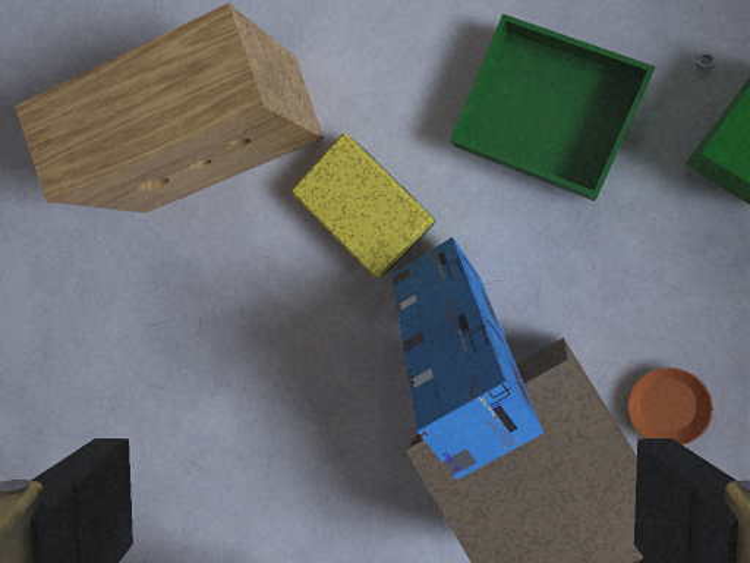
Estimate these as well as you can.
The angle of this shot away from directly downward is 14 deg.
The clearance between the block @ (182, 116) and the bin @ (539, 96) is 9.7 centimetres.
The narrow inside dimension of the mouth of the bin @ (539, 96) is 8.1 centimetres.
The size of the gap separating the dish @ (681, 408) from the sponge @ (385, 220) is 17.3 centimetres.
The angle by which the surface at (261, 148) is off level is 90 deg.
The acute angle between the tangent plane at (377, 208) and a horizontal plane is 0 deg.
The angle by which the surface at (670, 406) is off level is 0 deg.
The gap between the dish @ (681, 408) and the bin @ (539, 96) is 11.8 centimetres.
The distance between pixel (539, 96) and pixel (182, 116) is 23.7 centimetres.
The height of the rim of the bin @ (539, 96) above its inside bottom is 2.4 centimetres.
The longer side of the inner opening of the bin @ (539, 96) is 9.6 centimetres.
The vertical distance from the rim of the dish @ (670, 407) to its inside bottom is 0.7 centimetres.
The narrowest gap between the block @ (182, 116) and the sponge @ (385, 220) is 1.5 centimetres.
